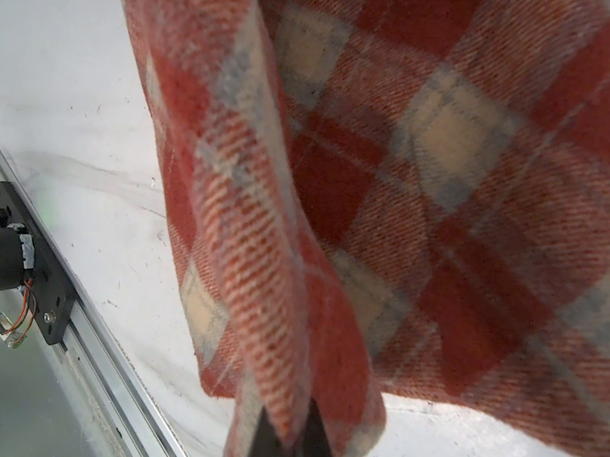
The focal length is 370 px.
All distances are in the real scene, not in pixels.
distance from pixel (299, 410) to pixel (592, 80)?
Approx. 13.3 cm.
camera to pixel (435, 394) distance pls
Approx. 15.4 cm.
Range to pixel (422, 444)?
Approx. 17.9 cm.
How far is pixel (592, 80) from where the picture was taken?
Approx. 12.4 cm.
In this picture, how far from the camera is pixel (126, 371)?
Approx. 31.2 cm.
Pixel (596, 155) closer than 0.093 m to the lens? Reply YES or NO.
NO.
